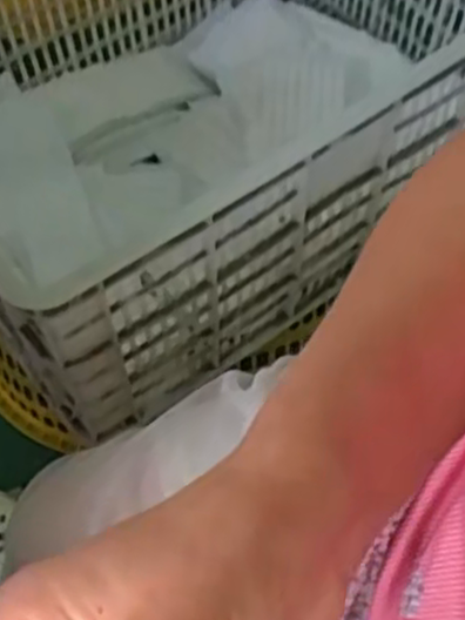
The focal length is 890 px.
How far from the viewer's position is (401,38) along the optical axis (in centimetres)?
107.3

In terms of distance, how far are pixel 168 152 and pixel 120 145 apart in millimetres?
53

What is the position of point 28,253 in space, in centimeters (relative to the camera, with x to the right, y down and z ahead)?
(-20.7, -5.8, 91.0)

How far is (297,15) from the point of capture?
1077 mm

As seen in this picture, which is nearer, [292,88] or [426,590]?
[426,590]

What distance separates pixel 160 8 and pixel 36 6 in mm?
172

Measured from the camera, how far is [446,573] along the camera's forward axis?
0.434 metres

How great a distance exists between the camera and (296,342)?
1.044m

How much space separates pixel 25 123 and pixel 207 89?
0.211 m

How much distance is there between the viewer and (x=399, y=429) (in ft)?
0.985

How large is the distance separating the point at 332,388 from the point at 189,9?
91.6cm

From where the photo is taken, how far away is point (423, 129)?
31.47 inches

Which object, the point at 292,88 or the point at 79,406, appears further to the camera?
the point at 292,88

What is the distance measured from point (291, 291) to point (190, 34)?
42.1cm

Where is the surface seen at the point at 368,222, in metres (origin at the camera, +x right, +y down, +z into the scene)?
(0.131, -0.084, 0.855)

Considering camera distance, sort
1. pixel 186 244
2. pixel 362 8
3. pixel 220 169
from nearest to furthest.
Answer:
pixel 186 244 → pixel 220 169 → pixel 362 8

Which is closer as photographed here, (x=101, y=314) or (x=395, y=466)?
(x=395, y=466)

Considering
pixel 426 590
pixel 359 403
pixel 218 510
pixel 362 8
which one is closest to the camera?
pixel 218 510

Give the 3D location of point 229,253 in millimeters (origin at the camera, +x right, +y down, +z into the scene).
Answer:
(-2, -46, 725)

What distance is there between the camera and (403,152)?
800 millimetres

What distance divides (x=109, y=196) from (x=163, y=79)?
0.225 m

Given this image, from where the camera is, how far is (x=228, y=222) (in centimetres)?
68.3

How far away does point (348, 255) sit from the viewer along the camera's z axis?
2.944 feet
